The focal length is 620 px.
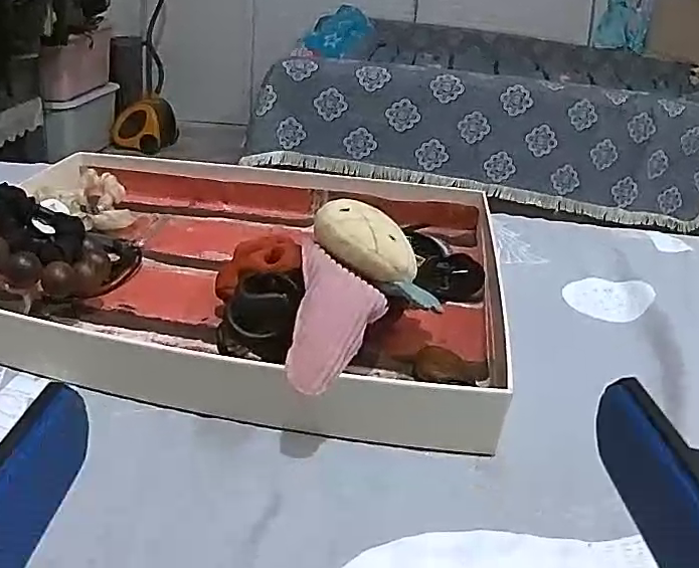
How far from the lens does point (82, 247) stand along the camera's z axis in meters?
0.334

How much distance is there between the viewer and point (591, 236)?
45.9cm

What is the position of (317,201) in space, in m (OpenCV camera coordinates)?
(-0.024, -0.062, 0.461)

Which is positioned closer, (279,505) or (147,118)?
(279,505)

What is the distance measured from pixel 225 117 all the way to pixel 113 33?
0.839 m

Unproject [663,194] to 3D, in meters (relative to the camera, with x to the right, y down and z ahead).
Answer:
(0.844, -0.222, 1.506)

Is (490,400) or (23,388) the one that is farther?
(23,388)

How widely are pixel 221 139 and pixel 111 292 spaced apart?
121.59 inches

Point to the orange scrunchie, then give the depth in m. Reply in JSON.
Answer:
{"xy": [261, 262], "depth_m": 0.298}

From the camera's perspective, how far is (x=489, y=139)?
4.869 feet

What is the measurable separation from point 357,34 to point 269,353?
268.8 cm

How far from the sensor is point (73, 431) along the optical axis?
10.3 centimetres

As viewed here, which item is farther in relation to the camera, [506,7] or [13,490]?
[506,7]

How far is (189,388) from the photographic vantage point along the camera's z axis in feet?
0.839

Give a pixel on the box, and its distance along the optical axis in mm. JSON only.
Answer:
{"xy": [235, 369], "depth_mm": 246}

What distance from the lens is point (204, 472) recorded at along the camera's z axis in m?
0.232

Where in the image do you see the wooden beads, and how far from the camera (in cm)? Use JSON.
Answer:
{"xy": [36, 257], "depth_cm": 29.5}

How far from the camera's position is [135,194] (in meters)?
0.474

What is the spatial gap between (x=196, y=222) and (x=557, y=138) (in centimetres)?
125.0

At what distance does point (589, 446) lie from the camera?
251mm
